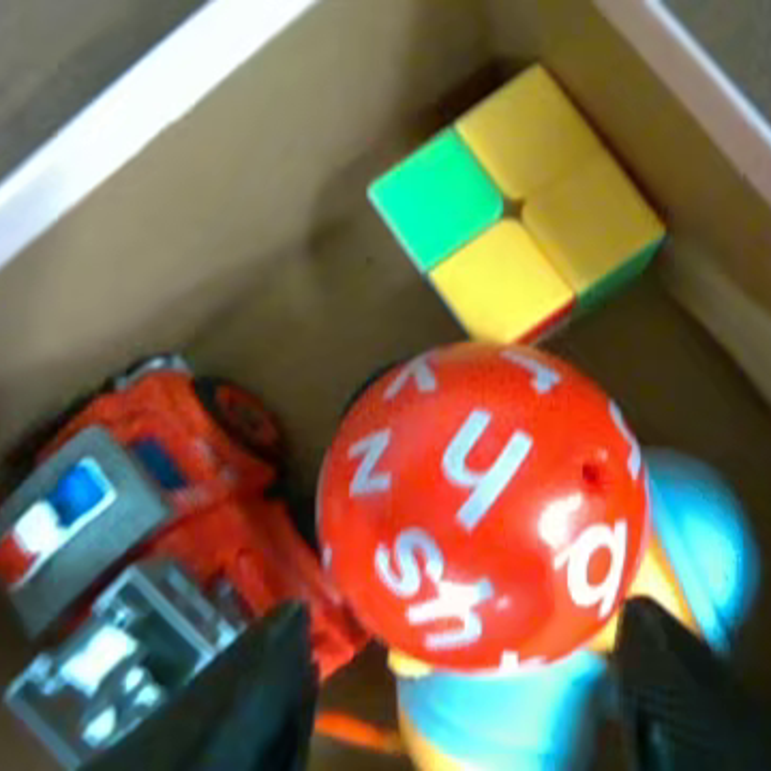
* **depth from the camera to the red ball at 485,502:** 11 cm
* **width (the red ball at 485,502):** 6 cm
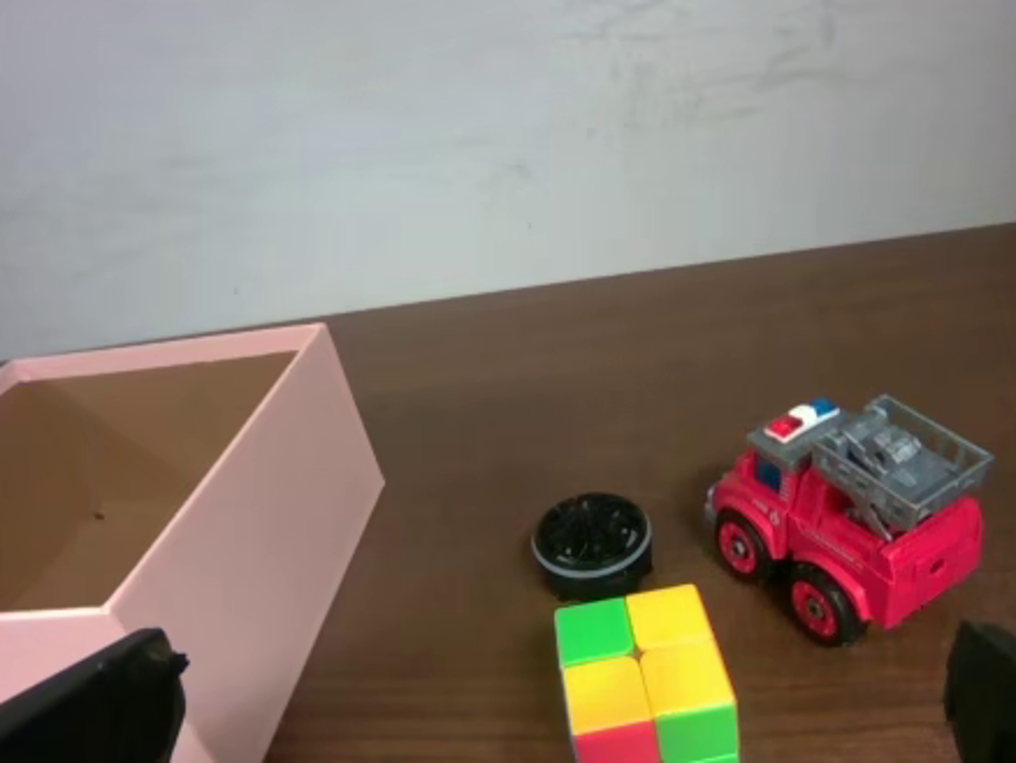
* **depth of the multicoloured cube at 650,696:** 23 cm
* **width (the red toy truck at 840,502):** 9 cm
